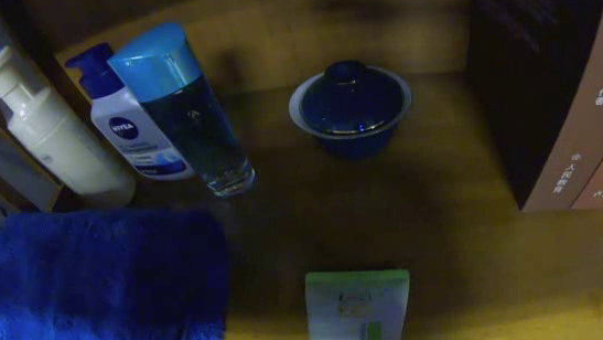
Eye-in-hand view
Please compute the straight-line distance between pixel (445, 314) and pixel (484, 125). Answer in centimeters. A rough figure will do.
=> 17 centimeters.
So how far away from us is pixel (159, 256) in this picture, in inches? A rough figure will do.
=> 6 inches.
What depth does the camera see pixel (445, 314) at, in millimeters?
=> 163 millimeters.
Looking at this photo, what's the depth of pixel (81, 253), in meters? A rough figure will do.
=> 0.17 meters.
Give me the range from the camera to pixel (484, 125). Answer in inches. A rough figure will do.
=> 10 inches.
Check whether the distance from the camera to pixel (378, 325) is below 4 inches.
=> No.
